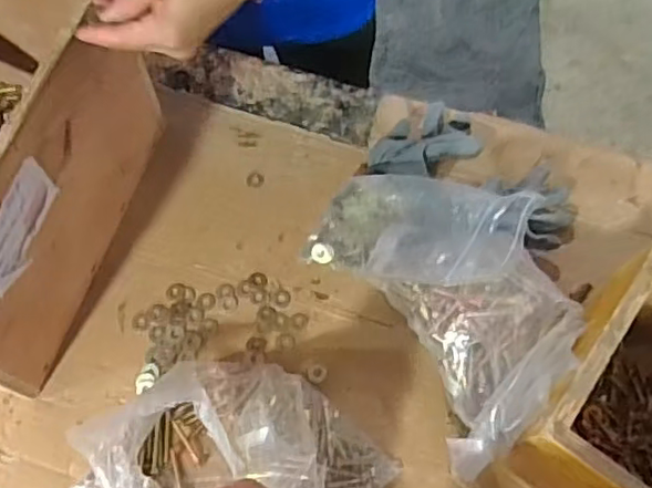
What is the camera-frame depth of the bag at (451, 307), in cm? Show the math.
Edges: (356, 176), (528, 430)
True size across the line of sight: about 28.9 cm
Apparent size = sqrt((528 - 356)^2 + (430 - 176)^2) = 307 px
Focal length: about 680 px
Depth = focal length * true size / apparent size = 680 * 28.9 / 307 = 64.0 cm
